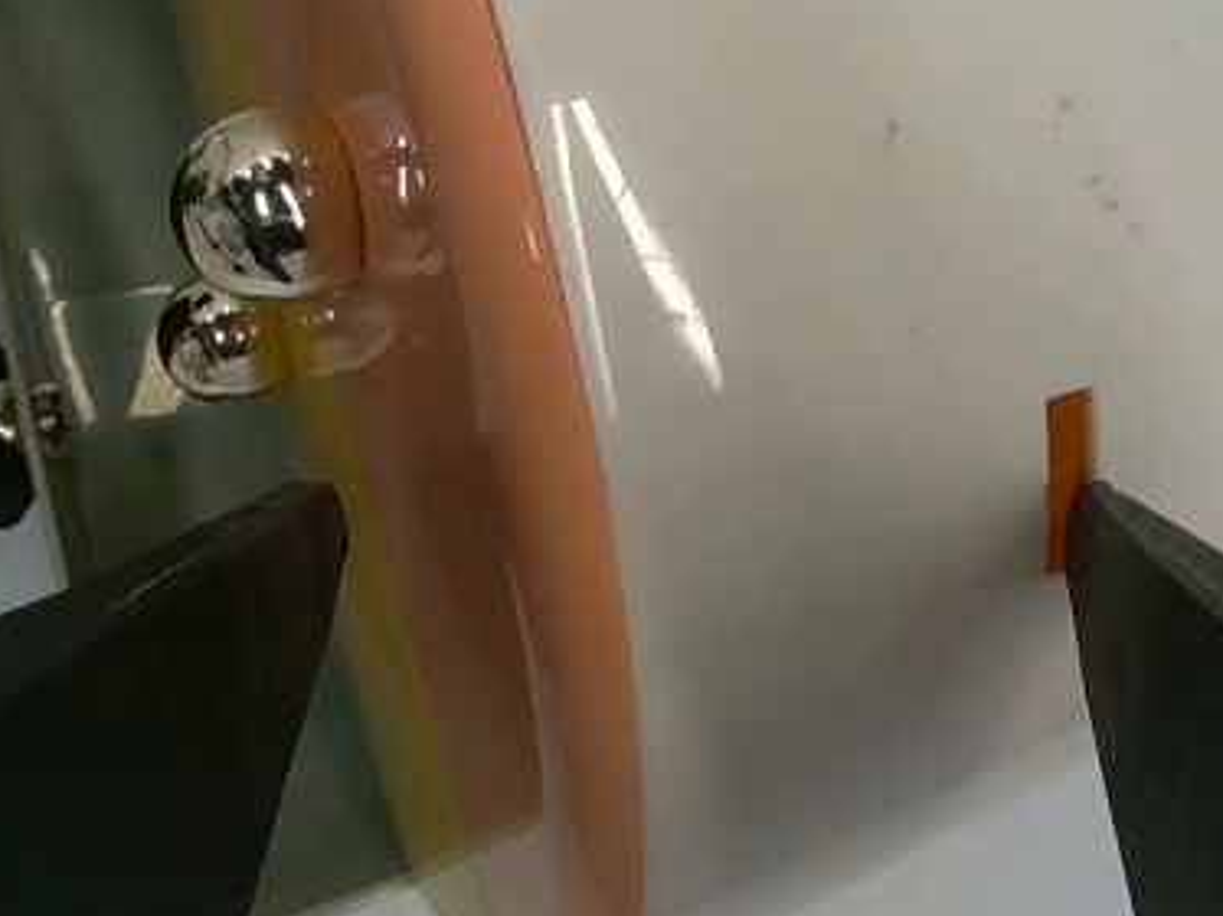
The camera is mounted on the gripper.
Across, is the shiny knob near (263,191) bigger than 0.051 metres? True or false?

false

